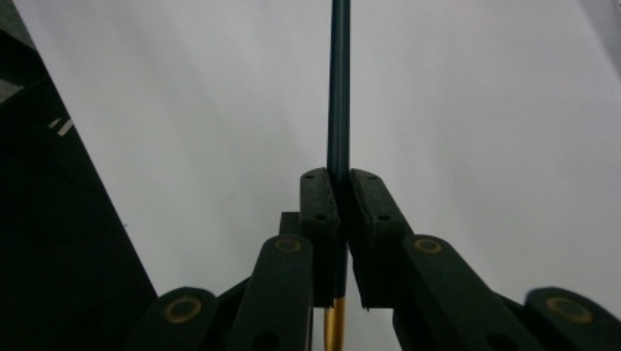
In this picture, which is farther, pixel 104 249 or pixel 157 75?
pixel 104 249

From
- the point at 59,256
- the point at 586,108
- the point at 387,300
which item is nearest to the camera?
the point at 387,300

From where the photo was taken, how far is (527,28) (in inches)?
7.12

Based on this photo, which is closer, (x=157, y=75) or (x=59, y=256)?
(x=157, y=75)

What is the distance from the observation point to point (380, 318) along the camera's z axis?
0.630ft

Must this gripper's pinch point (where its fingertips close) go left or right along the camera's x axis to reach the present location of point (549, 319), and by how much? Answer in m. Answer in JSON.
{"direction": "right", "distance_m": 0.028}

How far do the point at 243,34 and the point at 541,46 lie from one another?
173mm

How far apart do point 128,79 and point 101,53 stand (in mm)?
24

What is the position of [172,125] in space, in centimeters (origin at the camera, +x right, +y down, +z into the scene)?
(-8.5, -3.2, 19.7)

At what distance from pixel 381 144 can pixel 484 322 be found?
0.149 m

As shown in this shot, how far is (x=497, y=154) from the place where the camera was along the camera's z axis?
18.4 cm

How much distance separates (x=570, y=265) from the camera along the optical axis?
18.3 centimetres

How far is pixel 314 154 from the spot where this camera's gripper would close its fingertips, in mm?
83

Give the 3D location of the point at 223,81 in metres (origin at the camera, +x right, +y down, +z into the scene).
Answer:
(-0.052, -0.058, 0.194)

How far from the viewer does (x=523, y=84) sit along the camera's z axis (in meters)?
0.182

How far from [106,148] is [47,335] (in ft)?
0.456

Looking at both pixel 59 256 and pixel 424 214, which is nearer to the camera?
pixel 424 214

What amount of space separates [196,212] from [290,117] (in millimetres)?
83

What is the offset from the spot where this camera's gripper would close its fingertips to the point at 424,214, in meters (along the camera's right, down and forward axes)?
(0.059, 0.014, 0.076)

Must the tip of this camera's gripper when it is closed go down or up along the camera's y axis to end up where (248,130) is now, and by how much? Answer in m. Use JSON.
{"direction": "up", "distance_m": 0.036}

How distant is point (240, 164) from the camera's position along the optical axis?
195 mm

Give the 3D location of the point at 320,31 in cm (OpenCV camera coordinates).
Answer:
(0.7, -8.7, 18.9)

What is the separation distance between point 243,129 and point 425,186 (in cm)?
11.4

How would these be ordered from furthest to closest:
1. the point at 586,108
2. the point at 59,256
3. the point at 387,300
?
the point at 59,256 → the point at 586,108 → the point at 387,300

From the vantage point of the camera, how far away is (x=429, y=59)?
18.5 centimetres

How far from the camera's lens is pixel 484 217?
18.6 cm

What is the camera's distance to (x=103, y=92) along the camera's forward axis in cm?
19.8
